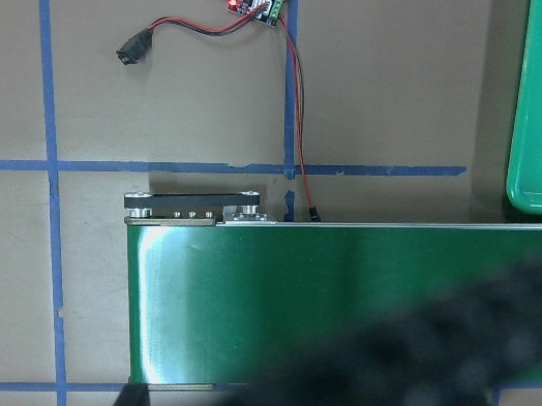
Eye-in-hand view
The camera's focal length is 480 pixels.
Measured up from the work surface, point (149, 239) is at 74 millimeters.
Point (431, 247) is 77 millimeters above the work surface.
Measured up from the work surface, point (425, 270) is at 77 millimeters.
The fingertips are 344 millimeters off the work surface.
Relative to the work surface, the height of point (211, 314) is 74 millimeters.
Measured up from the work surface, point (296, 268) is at 75 millimeters.
